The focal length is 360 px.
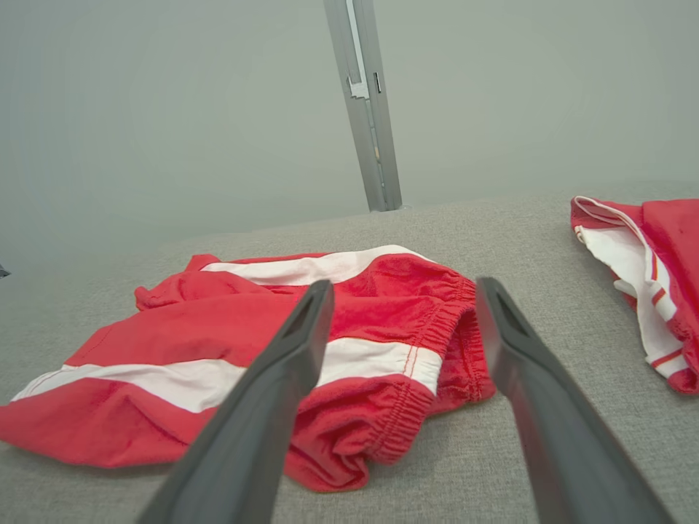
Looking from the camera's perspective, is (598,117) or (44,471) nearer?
(44,471)

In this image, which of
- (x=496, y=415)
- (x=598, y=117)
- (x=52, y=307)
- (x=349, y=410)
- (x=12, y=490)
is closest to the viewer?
(x=349, y=410)

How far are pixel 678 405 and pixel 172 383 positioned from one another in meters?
0.295

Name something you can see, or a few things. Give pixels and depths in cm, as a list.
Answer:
- garment (202,327): 25.8 cm

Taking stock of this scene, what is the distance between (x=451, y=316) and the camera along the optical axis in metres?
0.197

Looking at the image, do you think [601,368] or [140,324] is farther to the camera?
[140,324]

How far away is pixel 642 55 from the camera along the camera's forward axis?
22.15 inches

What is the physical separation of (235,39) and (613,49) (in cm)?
66.2

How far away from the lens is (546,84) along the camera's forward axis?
2.005 feet

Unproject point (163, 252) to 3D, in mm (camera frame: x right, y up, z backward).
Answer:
(-241, 13, -497)

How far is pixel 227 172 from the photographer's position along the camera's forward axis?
773 mm

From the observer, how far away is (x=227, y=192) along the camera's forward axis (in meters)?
0.798

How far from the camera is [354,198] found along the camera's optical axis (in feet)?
2.530

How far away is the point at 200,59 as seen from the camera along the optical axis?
67.0 cm

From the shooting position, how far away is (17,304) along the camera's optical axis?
18.21 inches

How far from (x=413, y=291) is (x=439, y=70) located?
21.05 inches

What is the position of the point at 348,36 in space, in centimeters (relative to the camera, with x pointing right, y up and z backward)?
(-0.2, 39.0, -61.9)

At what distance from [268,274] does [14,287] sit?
16.55 inches
